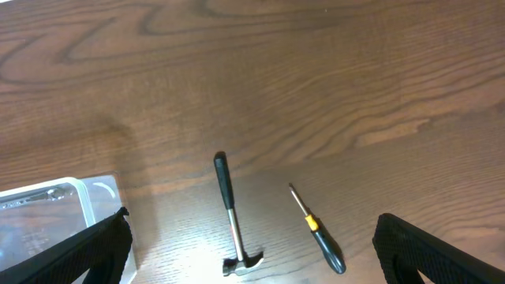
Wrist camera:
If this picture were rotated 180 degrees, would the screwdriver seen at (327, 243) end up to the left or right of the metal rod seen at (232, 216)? Left.
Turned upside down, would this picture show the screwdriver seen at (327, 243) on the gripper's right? No.
